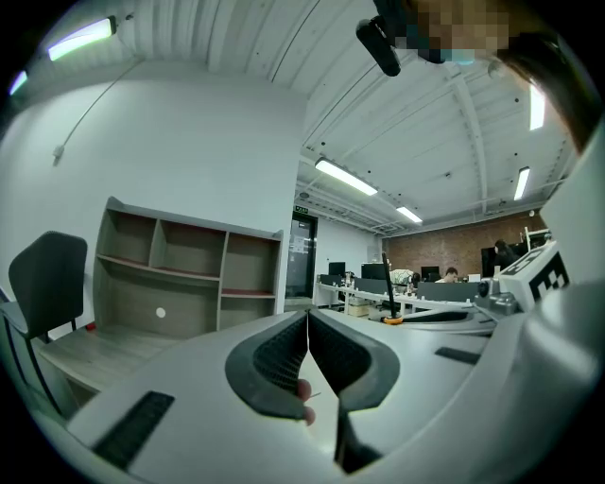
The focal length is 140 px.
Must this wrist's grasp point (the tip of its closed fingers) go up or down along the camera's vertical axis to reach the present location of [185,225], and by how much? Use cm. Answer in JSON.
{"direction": "up", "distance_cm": 11.6}

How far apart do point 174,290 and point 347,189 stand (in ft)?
10.285

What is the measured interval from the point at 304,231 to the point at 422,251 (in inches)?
152.54

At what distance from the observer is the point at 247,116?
80.4 cm

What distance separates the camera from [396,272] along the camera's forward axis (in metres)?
2.880

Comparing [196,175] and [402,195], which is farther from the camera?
[402,195]

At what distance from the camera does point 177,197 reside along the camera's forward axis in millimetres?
572

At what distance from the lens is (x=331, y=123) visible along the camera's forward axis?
1.480 m

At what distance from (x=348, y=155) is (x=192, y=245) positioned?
2.309 metres

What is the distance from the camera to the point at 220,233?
605 millimetres

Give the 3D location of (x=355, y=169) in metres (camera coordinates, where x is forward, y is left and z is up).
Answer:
(2.294, -0.929, 1.247)

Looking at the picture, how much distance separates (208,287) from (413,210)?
4625 millimetres

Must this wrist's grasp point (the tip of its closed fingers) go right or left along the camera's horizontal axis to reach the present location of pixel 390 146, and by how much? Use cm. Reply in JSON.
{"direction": "right", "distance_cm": 124.7}

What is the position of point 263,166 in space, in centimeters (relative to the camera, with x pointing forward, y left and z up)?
(82.3, 25.3, 46.1)

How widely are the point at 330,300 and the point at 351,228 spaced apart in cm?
240.3

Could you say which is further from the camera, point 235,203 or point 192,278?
point 235,203

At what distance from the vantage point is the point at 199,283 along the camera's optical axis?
0.580 meters

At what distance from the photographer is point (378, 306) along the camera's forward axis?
3.817m

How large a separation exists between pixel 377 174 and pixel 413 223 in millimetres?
2982

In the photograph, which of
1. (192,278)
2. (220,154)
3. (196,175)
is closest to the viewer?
(192,278)

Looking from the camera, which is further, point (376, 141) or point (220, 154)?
point (376, 141)

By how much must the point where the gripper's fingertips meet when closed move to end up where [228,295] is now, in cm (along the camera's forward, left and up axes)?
(42.4, 32.2, -18.0)

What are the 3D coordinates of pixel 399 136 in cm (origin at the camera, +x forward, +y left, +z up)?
(144.7, -128.6, 138.9)

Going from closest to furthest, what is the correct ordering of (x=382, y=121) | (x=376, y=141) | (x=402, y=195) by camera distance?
(x=382, y=121)
(x=376, y=141)
(x=402, y=195)

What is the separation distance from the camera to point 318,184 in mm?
2795

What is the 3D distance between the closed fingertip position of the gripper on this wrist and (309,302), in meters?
3.810

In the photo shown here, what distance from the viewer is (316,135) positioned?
1697 millimetres
